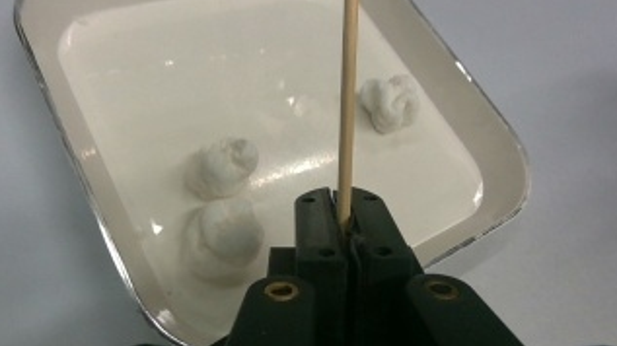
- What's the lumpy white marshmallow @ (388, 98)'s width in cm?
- 2.0 centimetres or so.
